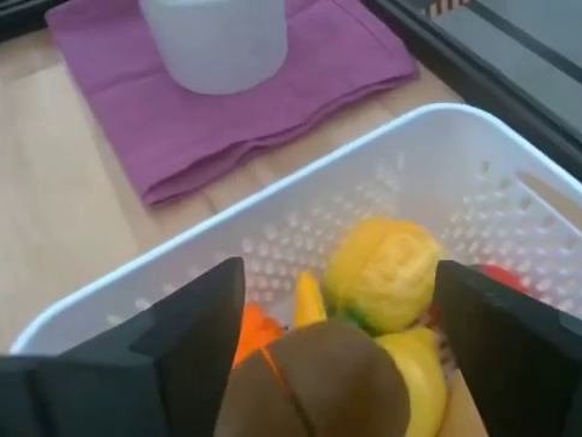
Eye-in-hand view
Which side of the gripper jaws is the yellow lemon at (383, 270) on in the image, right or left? Right.
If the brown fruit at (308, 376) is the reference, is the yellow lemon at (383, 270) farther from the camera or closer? Farther.
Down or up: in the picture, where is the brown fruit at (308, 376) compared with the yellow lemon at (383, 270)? Down.
